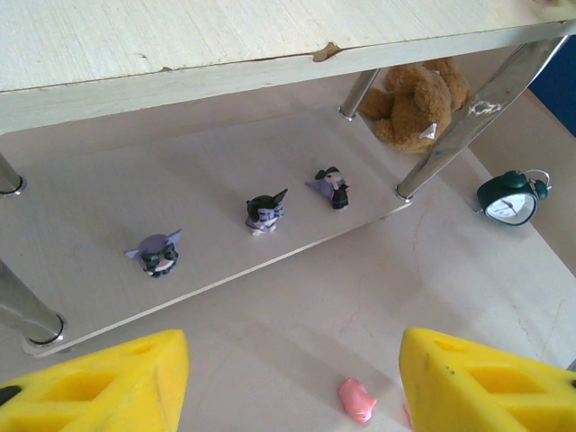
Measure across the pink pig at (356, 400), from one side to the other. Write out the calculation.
True size: about 3.4 cm
Edges: (345, 412), (366, 391)
Apparent size = sqrt((366 - 345)^2 + (412 - 391)^2) = 30 px
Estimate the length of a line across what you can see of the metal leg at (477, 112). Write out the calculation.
True size: about 3.2 cm
Edges: (469, 104), (490, 123)
Apparent size = sqrt((490 - 469)^2 + (123 - 104)^2) = 28 px
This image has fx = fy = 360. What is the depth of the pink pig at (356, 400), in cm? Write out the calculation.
Distance = focal length * true size / apparent size = 360 * 3.4 / 30 = 40.8 cm
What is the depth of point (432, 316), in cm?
51.4
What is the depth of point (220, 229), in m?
0.41
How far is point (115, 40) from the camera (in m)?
0.12
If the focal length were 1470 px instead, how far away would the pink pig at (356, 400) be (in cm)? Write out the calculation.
Distance = focal length * true size / apparent size = 1470 * 3.4 / 30 = 166.6 cm
